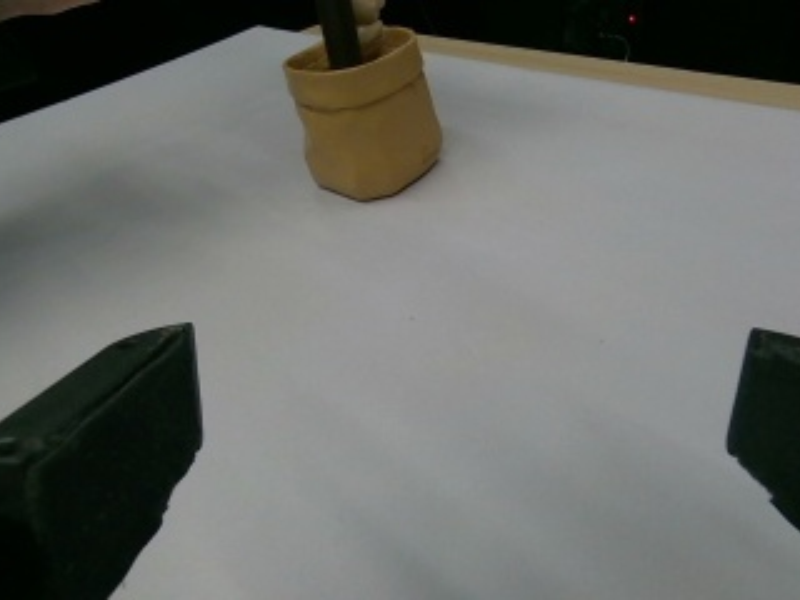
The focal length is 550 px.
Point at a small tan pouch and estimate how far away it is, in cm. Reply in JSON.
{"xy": [363, 106], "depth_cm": 28.6}
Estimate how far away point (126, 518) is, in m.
0.069
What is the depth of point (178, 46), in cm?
70.3
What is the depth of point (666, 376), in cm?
19.7
